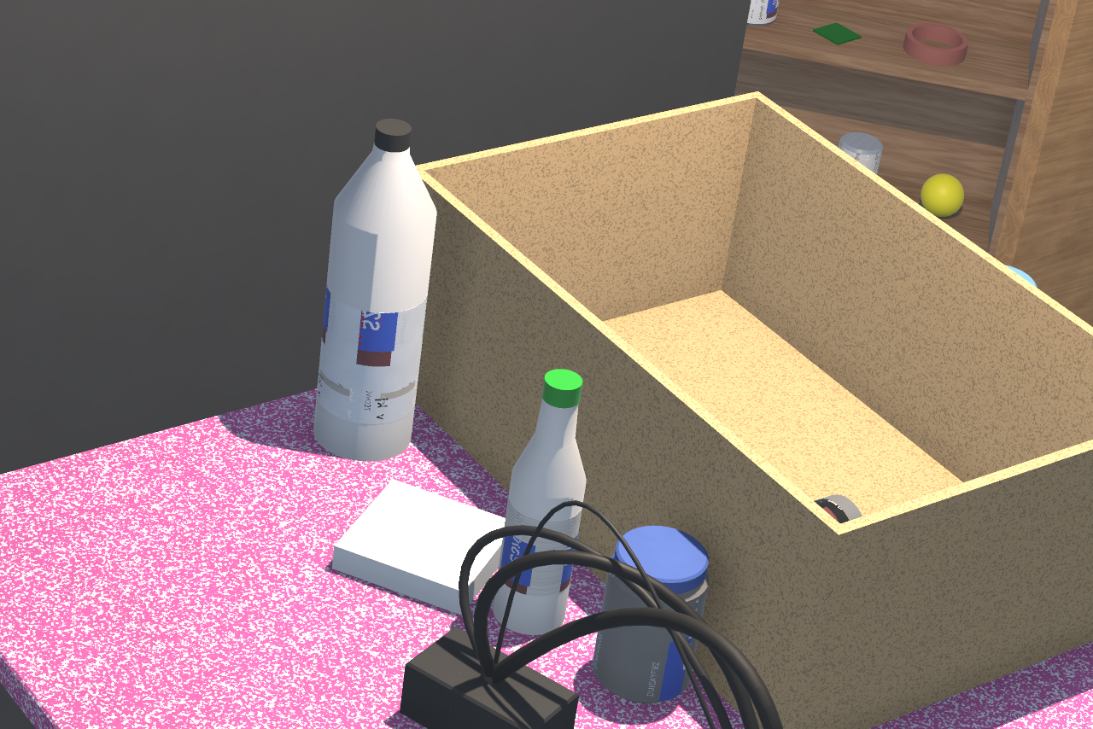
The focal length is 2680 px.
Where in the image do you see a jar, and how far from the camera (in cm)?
[649,650], 210.2 cm

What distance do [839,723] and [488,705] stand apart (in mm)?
289

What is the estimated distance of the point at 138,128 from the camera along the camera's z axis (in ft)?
8.447

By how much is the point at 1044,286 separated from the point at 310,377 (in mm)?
1234

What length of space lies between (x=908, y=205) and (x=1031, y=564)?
0.413 m

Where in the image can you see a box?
(419, 545)

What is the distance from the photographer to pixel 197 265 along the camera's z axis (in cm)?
270.7

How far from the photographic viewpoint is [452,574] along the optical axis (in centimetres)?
220.9

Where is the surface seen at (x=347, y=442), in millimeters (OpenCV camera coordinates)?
(-175, 69, 2363)

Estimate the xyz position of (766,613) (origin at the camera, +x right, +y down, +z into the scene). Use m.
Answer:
(0.170, 0.193, 2.080)

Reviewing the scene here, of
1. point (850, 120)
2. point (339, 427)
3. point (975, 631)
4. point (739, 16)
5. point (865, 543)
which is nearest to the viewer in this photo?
point (865, 543)

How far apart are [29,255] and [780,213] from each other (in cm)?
72.3

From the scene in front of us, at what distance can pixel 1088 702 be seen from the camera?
2.208 meters

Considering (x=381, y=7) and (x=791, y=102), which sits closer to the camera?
(x=381, y=7)

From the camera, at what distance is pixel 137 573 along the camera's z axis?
2199mm

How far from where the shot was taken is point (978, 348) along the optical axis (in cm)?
239.6

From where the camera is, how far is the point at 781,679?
2.083 meters

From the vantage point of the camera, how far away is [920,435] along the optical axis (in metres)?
2.489
